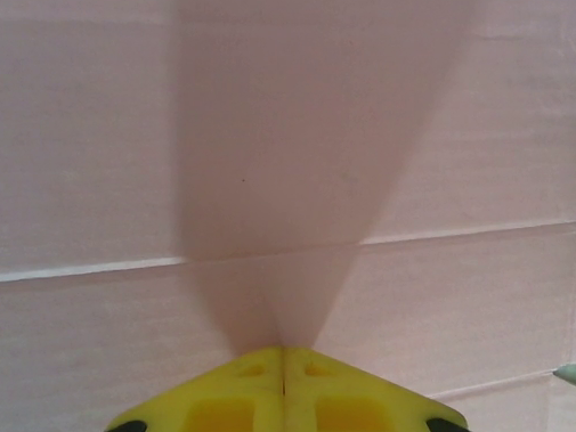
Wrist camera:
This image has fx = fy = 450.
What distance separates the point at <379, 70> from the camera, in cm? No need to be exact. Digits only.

9

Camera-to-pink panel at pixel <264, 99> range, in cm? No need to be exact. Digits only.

8

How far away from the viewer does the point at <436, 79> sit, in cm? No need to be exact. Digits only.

9

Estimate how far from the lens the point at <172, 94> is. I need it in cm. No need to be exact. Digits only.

8

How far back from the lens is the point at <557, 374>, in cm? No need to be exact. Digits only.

12

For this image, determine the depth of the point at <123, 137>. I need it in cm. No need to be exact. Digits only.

8

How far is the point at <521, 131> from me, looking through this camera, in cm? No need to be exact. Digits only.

10

